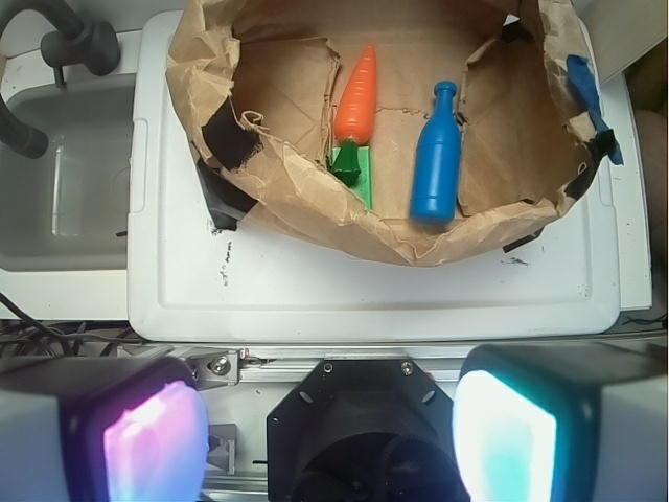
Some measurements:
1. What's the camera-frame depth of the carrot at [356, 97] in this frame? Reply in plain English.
In this image, the depth of the carrot at [356, 97] is roughly 26 cm.
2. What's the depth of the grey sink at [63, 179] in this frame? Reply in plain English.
In this image, the depth of the grey sink at [63, 179] is roughly 33 cm.
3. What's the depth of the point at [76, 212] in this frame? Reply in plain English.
In this image, the depth of the point at [76, 212] is roughly 33 cm.
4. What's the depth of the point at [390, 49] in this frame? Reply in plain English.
In this image, the depth of the point at [390, 49] is roughly 29 cm.
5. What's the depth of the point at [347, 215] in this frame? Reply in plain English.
In this image, the depth of the point at [347, 215] is roughly 17 cm.
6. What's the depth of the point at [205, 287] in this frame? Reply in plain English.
In this image, the depth of the point at [205, 287] is roughly 28 cm.
